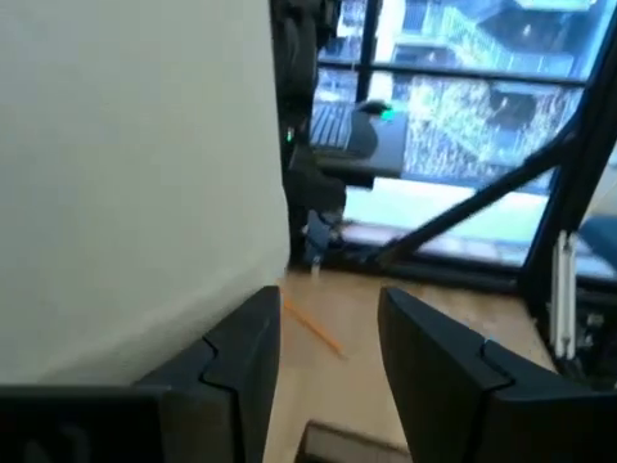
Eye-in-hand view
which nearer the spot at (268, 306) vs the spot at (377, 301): The spot at (268, 306)
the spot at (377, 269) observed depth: 0.628 m
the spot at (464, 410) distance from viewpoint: 0.065 m
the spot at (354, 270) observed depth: 0.637 m
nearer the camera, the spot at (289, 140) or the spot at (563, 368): The spot at (289, 140)
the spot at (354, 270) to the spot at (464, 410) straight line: 0.575 m
